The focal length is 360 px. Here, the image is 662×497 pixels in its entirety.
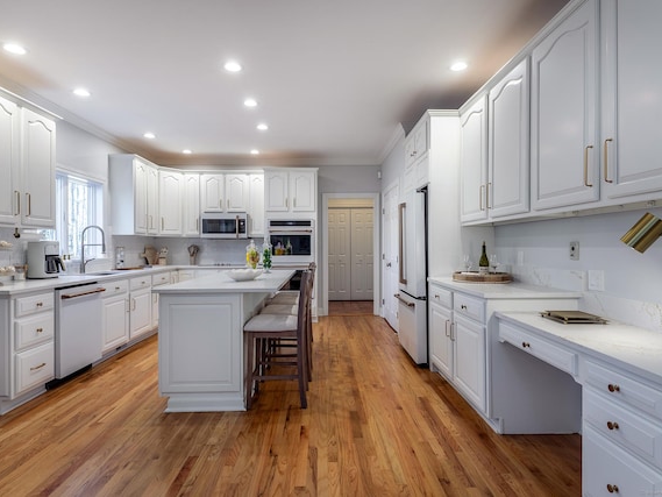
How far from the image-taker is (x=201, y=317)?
2607mm

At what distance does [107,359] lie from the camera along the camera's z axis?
12.8 ft

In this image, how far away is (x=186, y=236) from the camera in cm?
598

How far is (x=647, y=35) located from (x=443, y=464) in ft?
7.16

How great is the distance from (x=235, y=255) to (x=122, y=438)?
406cm

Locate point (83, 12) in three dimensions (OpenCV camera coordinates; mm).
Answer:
(-1591, -1516, 2309)

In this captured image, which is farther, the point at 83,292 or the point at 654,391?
the point at 83,292

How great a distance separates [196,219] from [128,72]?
2968mm

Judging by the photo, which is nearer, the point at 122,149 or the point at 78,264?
the point at 78,264

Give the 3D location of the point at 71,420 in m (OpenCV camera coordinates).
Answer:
(-1.79, 1.19, 2.48)

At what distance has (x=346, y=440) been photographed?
7.29 ft

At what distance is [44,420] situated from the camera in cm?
248

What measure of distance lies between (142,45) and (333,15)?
1.47 metres

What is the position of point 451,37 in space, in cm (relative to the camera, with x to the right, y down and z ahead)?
(87, -152, 262)

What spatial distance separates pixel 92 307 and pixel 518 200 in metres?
3.81

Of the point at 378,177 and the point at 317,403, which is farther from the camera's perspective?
the point at 378,177

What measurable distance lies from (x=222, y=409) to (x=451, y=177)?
2.72 m

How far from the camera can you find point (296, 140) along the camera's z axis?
5137 millimetres

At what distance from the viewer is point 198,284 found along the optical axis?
2.85 meters

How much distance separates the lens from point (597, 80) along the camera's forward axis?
5.61 ft

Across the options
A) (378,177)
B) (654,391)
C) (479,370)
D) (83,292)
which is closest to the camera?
(654,391)

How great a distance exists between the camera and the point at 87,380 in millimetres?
3282

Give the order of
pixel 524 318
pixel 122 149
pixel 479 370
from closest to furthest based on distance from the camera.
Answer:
pixel 524 318 → pixel 479 370 → pixel 122 149
